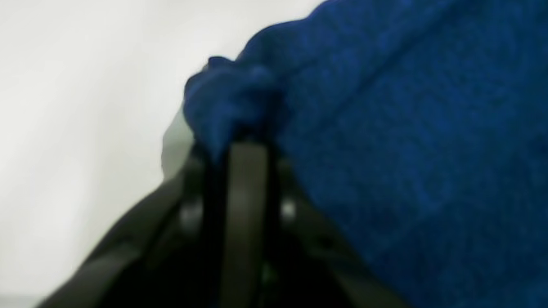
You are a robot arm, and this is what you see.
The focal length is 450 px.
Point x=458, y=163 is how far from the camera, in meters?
Approximately 0.139 m.
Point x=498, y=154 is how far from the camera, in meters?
Approximately 0.141 m.
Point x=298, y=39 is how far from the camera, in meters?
Approximately 0.140 m.
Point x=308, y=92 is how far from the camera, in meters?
Approximately 0.137 m.
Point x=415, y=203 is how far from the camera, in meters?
Approximately 0.134 m.
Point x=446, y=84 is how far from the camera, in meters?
Approximately 0.145 m.
